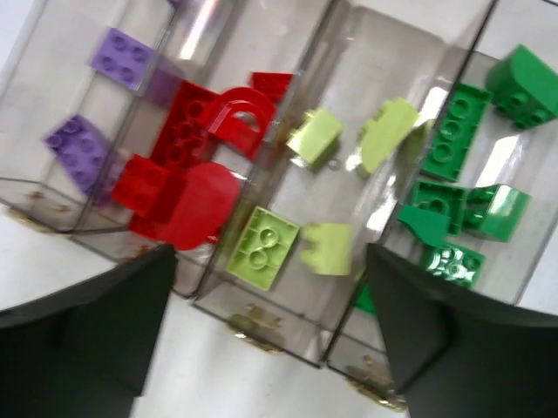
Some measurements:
(1) Using the purple brick near (123, 58) as the anchor, which vertical direction in the image is the yellow-green lego near (382, 132)? Answer up or down.
Solution: Down.
(2) Is the red lego near (146, 187) too wide to fit in the gripper, which opens to 1.9 inches? Write 1 for yes and 0 for no.
Solution: 0
(3) Is a finger opening of 0.5 inches too small for the yellow-green lego near (382, 132)? Write 1 for yes and 0 for no.
Solution: 1
(4) Please state how far the yellow-green lego near (382, 132) has to travel left/right, up/down and forward/back, in directions relative to the camera, to get to the red lego near (146, 187). No need to be exact.
Solution: 6 inches left, 1 inch down, 0 inches back.
(5) In image coordinates, is the yellow-green lego near (382, 132) located right or left of the purple brick near (123, 58)?
Solution: Right.
